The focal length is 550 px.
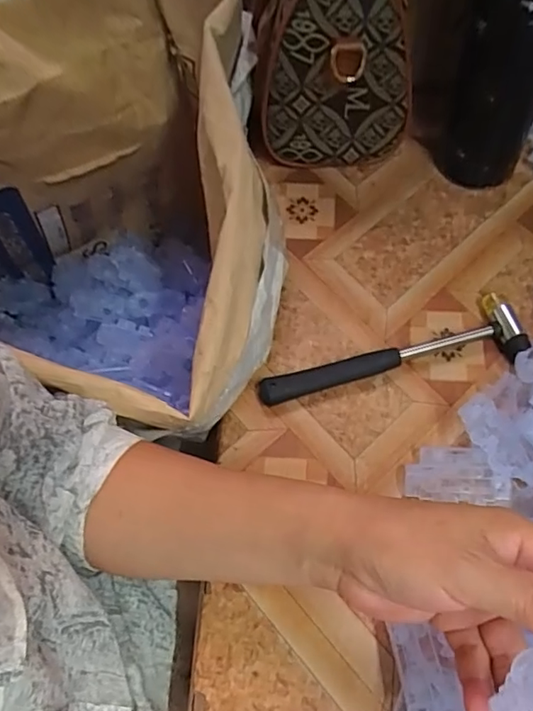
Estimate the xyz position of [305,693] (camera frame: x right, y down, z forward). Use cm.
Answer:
(2.3, 20.1, 29.5)

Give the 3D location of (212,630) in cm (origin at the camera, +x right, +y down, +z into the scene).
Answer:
(-3.2, 17.1, 32.2)

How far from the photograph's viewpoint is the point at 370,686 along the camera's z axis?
0.294 metres

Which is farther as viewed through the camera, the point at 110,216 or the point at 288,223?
the point at 110,216

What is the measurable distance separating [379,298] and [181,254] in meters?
0.399

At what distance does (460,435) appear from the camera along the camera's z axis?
1.235ft

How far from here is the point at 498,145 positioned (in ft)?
1.641

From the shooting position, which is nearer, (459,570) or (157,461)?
(459,570)

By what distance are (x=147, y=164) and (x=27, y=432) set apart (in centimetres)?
54.9

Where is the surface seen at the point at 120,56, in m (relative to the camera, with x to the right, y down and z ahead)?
(-0.140, -0.295, 0.661)

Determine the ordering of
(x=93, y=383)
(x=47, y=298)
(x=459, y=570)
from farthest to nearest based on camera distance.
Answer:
1. (x=47, y=298)
2. (x=93, y=383)
3. (x=459, y=570)

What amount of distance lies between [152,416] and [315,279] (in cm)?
19.2

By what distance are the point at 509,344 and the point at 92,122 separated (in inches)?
18.96

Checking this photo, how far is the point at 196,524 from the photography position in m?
0.281

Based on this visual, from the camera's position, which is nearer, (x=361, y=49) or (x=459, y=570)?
(x=459, y=570)

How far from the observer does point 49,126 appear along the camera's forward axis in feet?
2.069

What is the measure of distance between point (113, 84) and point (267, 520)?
0.569m

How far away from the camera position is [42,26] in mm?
641

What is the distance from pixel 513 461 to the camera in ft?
1.135

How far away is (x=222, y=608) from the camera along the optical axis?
0.328 m

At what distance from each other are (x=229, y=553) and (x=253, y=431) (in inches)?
5.25

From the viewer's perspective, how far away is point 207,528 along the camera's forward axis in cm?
27.7

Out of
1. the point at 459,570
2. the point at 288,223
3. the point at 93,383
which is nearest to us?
the point at 459,570
